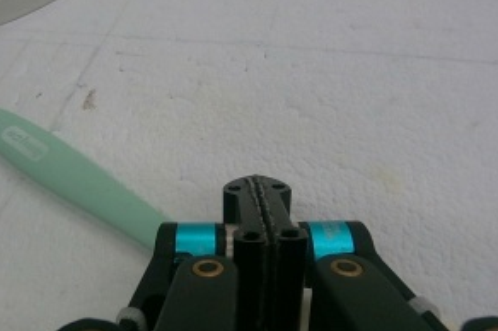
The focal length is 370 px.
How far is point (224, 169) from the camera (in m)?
0.129
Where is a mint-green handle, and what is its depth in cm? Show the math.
Pixel: (70, 180)
Opposite edges: (57, 192), (83, 154)
Span in the image = √((83 − 57)² + (192 − 154)²) = 46 px
Actual span ≈ 1.6 cm
Depth = focal length × actual span ÷ span in the image = 370 × 1.6 ÷ 46 = 12.9 cm
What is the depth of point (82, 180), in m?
0.130
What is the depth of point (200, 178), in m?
0.128
